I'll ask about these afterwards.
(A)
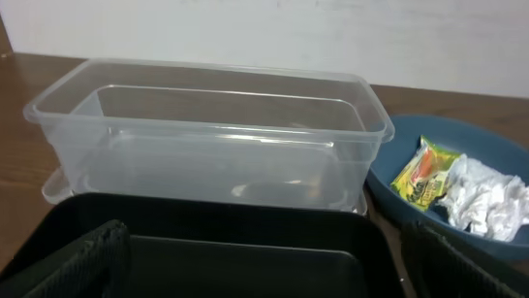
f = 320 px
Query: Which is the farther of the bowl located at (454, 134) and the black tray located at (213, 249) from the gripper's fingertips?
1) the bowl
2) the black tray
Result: 1
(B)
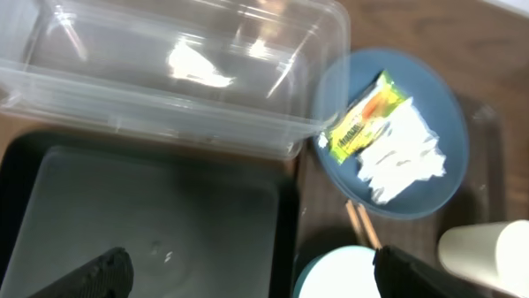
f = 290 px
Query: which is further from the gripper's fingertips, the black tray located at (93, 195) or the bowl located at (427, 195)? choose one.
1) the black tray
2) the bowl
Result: 2
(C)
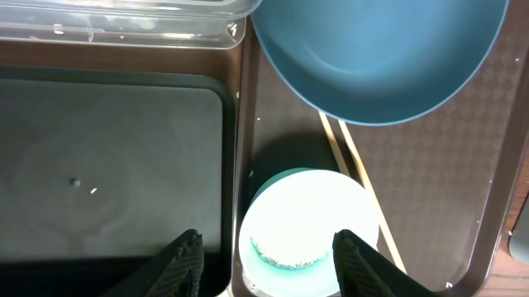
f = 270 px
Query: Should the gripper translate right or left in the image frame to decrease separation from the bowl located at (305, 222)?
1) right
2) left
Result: 1
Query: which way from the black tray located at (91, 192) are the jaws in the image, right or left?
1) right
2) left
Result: 1
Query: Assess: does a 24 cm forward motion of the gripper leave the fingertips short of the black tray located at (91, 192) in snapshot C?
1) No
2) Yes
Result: 1
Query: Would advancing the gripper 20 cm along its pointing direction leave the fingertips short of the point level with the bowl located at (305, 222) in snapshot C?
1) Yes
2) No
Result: 2
